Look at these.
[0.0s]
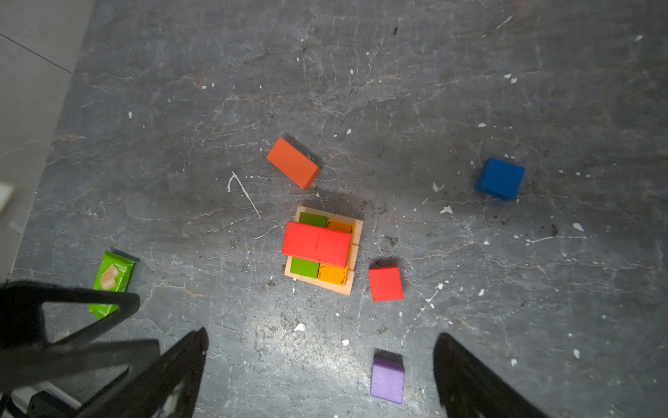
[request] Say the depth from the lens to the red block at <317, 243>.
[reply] 20.9 cm.
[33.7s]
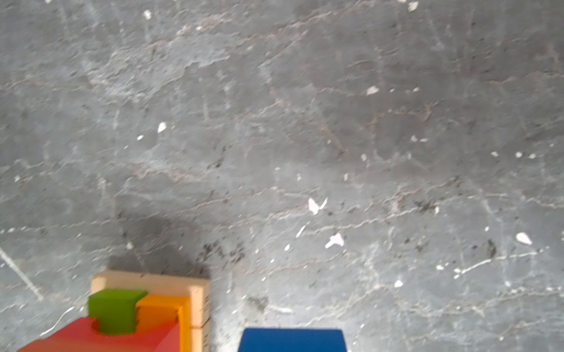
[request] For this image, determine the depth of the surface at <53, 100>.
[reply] 22.6 cm.
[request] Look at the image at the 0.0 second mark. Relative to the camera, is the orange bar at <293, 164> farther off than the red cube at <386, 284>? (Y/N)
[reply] Y.
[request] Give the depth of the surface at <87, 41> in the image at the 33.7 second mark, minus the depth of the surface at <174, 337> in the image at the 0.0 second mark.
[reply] -7.6 cm.
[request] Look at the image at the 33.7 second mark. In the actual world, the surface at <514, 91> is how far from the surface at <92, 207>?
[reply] 27.7 cm.
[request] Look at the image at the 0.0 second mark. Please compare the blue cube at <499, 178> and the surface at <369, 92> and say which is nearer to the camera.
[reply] The blue cube at <499, 178>.
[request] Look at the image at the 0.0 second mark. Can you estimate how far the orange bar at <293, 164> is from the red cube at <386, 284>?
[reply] 15.7 cm.
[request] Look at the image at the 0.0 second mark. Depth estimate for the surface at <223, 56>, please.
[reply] 32.4 cm.
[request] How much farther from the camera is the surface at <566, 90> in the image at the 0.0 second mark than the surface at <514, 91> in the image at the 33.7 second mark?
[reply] 4.6 cm.
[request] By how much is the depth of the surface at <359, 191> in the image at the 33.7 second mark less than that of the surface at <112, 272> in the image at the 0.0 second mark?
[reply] 11.8 cm.
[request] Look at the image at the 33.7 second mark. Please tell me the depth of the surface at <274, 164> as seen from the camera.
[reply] 20.3 cm.
